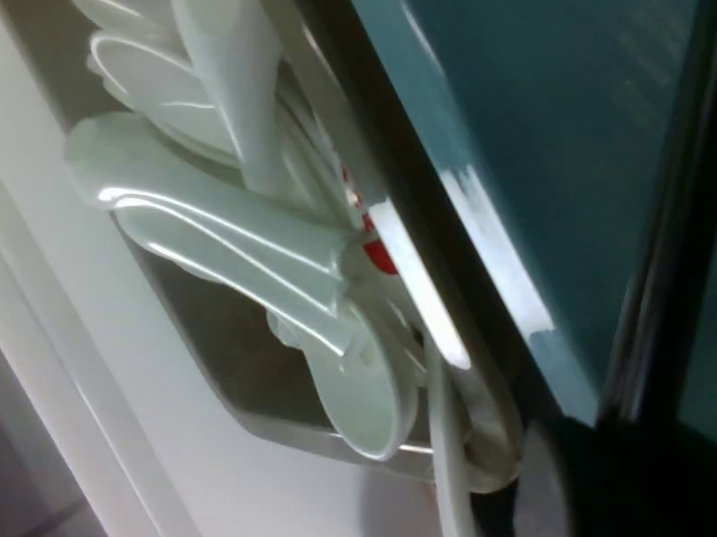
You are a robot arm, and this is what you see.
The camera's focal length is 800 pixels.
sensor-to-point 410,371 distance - 0.222 metres
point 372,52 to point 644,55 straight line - 0.061 metres
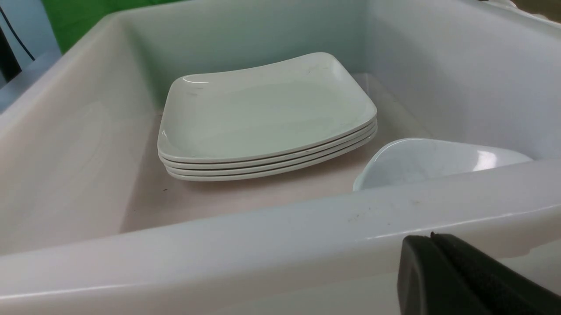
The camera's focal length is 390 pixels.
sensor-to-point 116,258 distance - 0.130 metres
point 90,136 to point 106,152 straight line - 0.027 metres
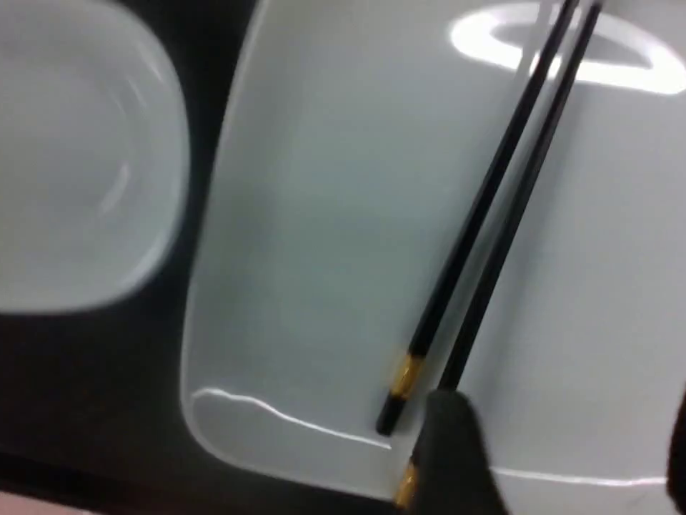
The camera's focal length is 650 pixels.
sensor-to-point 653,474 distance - 0.265 metres
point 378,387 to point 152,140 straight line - 0.135 metres
